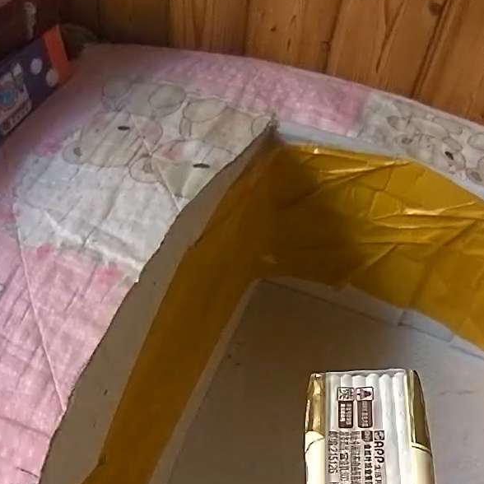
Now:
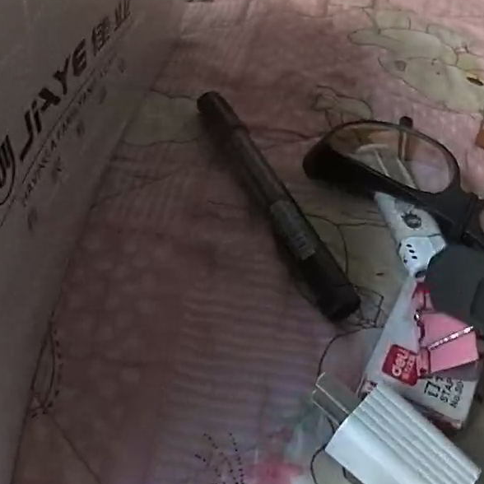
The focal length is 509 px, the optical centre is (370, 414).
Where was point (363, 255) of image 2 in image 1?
out of view
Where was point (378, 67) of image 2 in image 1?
out of view
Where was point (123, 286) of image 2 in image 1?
out of view
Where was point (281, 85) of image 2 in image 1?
out of view
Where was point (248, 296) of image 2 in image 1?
out of view
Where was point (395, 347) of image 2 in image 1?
out of view
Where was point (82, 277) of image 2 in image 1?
out of view
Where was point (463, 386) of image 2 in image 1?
out of view
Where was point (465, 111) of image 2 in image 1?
out of view
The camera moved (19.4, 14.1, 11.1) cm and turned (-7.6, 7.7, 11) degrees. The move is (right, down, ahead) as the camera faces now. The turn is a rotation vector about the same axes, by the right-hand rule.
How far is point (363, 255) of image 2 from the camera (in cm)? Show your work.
Match in image 1: out of view, so can't triangulate
Estimated depth ≈ 20.0 cm
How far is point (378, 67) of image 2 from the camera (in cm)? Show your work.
Match in image 1: out of view, so can't triangulate
Estimated depth ≈ 25.2 cm
